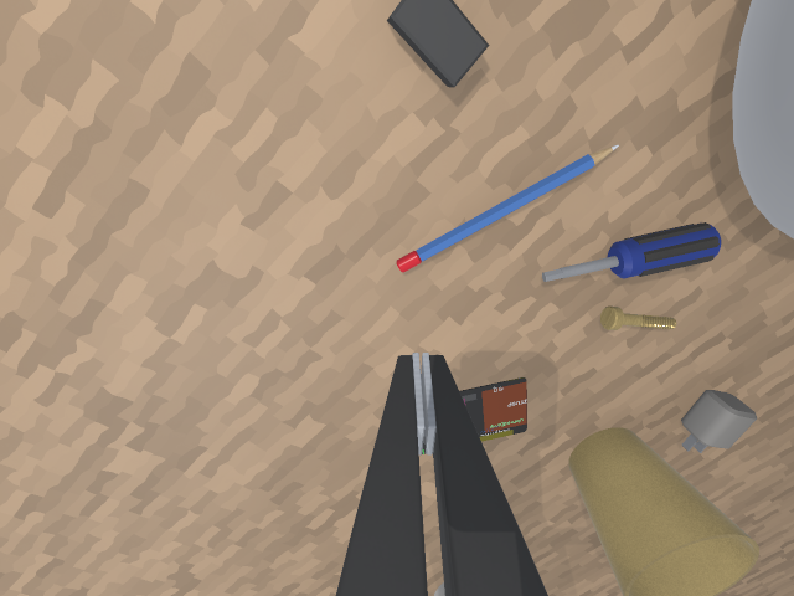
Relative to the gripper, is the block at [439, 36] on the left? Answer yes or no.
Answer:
No
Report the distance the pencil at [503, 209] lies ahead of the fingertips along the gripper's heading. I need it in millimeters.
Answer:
99
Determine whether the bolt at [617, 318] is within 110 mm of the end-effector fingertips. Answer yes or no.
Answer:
No
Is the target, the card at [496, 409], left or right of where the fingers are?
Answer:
right
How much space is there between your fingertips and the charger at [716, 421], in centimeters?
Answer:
28.0
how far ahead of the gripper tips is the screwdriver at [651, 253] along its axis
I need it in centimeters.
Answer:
8.8
